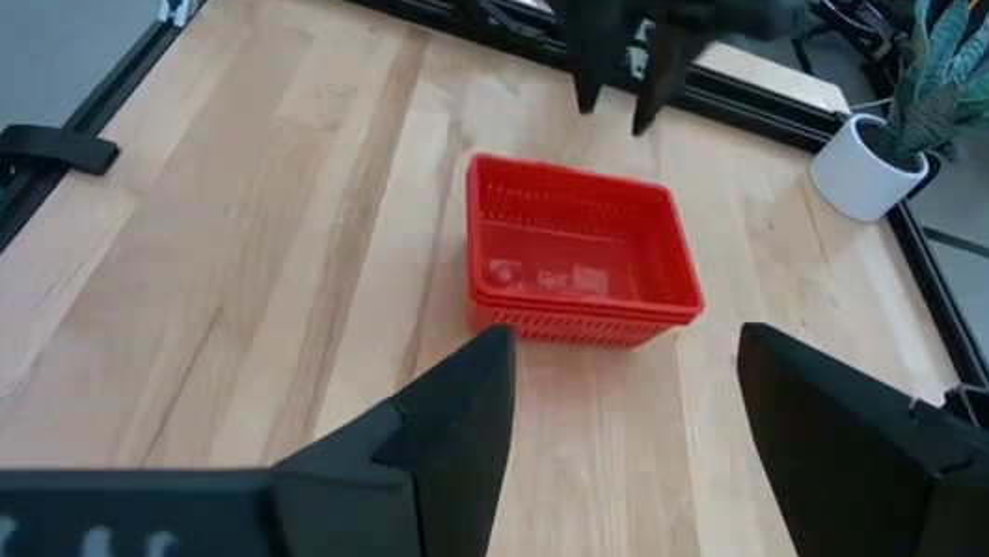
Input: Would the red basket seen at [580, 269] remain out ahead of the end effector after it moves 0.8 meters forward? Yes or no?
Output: no
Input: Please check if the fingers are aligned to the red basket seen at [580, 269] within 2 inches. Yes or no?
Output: no
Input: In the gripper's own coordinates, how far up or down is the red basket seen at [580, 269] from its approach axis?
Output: down: 0.123 meters
